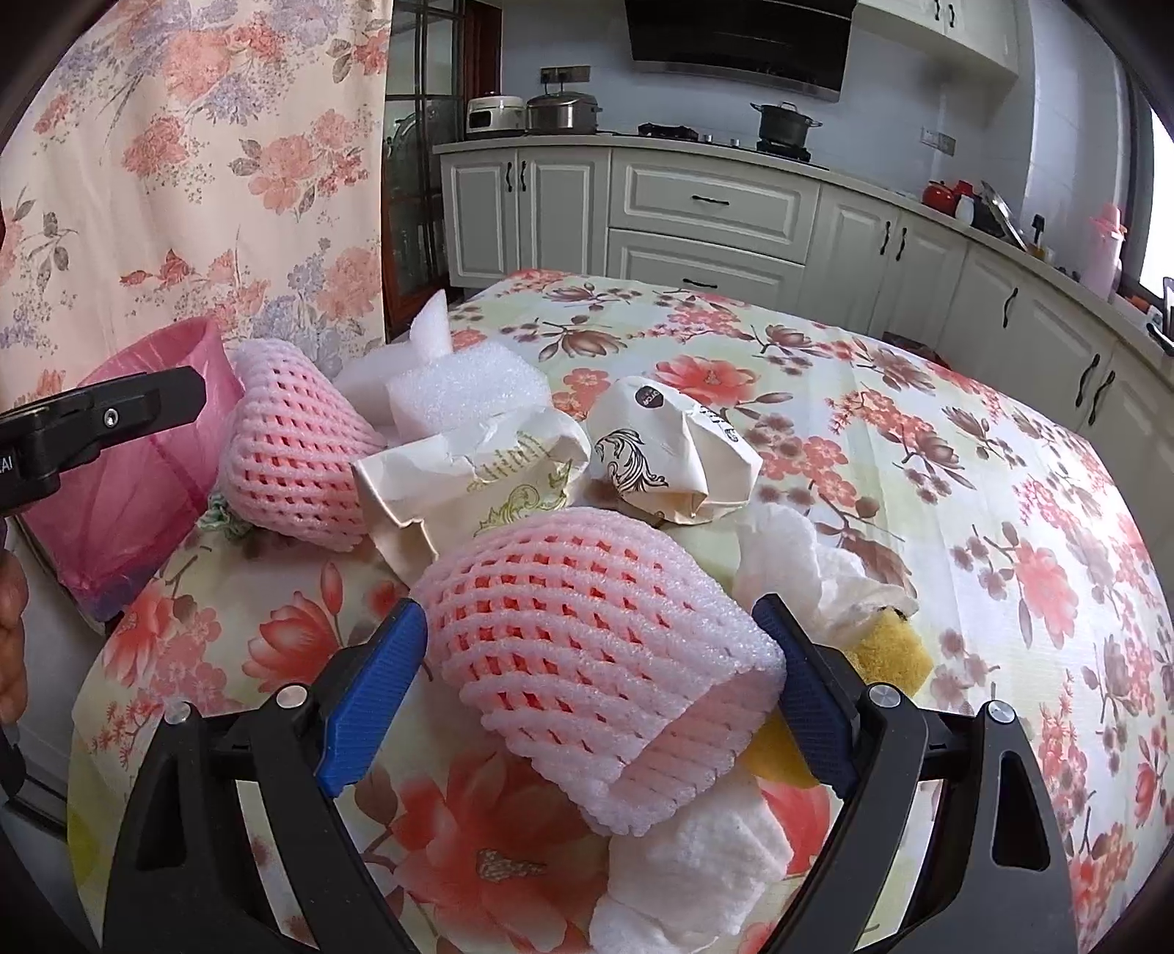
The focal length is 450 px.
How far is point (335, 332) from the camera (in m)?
0.585
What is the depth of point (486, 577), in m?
0.119
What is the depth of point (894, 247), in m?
1.139
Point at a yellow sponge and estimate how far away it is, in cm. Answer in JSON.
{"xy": [890, 654], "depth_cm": 9.0}
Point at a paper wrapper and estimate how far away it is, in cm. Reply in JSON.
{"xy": [674, 459], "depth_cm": 18.7}
